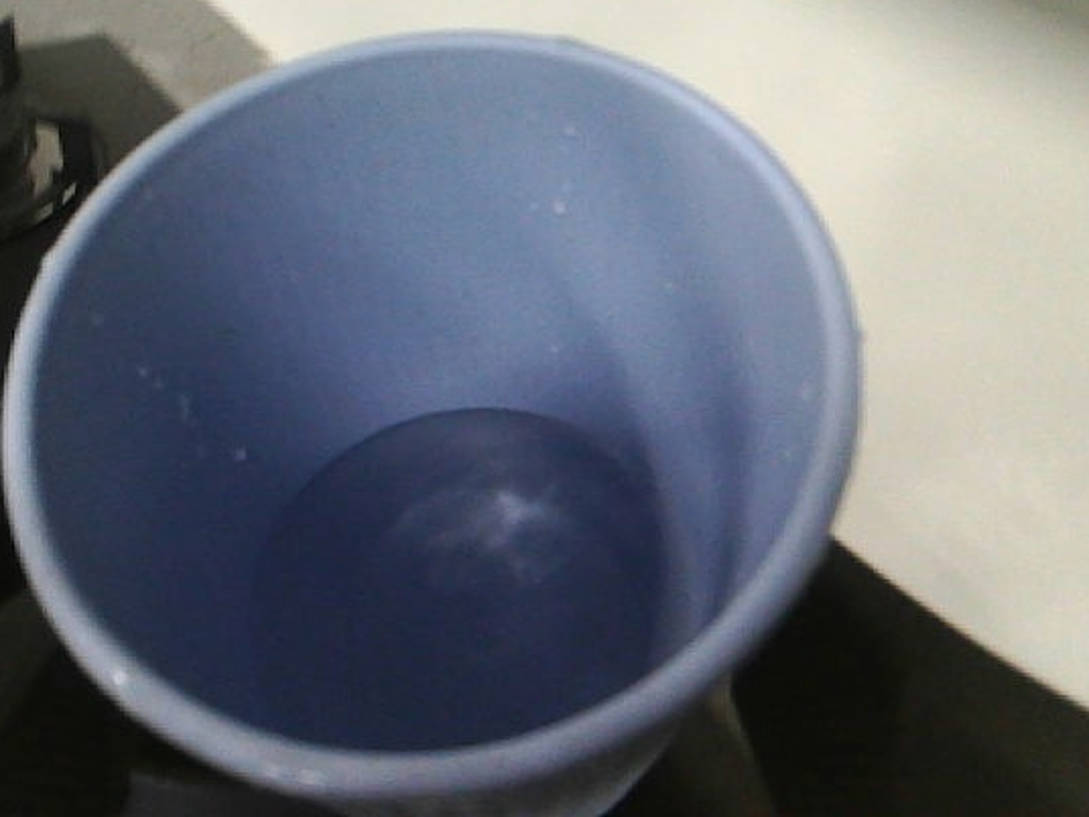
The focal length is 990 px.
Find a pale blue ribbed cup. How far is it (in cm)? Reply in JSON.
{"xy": [393, 232], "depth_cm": 13.6}
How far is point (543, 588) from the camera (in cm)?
14.7
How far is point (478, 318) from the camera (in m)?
0.147
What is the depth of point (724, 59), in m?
0.434
